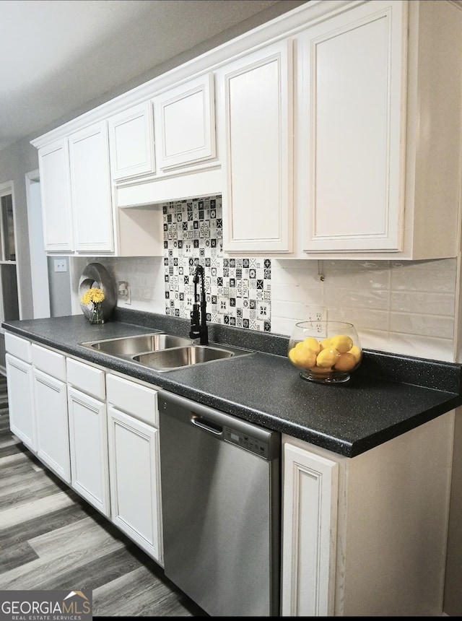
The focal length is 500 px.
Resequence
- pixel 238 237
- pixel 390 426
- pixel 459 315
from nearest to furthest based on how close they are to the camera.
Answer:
pixel 390 426
pixel 459 315
pixel 238 237

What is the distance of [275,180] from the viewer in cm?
178

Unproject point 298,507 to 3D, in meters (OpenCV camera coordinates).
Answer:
(0.19, 0.55, 1.40)

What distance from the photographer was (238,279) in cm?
243

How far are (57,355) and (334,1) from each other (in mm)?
2055

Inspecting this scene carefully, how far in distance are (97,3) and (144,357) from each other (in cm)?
152

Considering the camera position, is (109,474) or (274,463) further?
(109,474)

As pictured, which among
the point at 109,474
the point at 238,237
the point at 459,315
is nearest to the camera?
the point at 459,315

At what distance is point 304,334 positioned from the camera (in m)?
1.80

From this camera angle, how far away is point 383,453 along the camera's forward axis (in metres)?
1.43

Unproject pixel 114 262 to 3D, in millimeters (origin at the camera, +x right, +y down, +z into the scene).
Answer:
(-795, -327, 3424)

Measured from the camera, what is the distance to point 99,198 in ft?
9.17

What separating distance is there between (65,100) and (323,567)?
127 inches

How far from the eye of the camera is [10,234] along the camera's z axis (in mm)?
5086

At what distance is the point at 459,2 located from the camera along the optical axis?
150 centimetres

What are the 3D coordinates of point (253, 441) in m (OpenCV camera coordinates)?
(0.07, 0.39, 1.49)

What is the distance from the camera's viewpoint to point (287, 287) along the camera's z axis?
2186 mm

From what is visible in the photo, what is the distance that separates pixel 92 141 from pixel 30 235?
1.95 m

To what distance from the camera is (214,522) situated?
1.68 m

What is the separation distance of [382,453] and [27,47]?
96.0 inches

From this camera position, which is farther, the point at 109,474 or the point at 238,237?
the point at 109,474

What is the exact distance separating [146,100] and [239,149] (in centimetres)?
73
